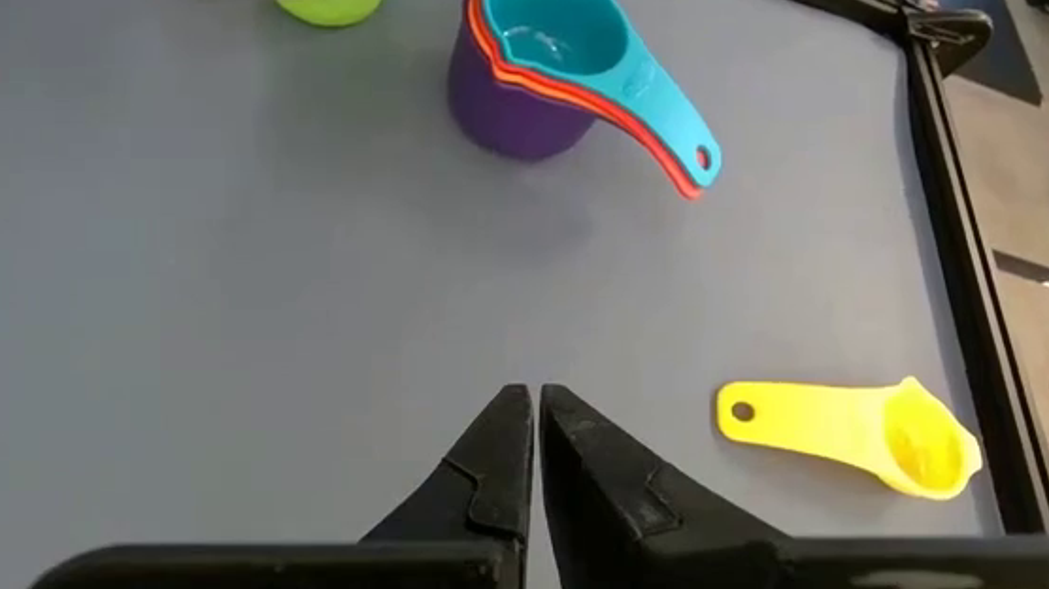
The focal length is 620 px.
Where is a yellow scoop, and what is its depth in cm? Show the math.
Location: (855, 433)
Edge pixels: (733, 381), (982, 458)
Apparent size = √((982 - 733)² + (458 - 381)²) = 261 px
True size ≈ 13.0 cm
Depth = focal length · true size / apparent size = 620 · 13.0 / 261 = 30.9 cm
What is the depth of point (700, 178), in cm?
28.0
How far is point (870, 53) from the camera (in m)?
0.452
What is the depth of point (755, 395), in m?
0.292
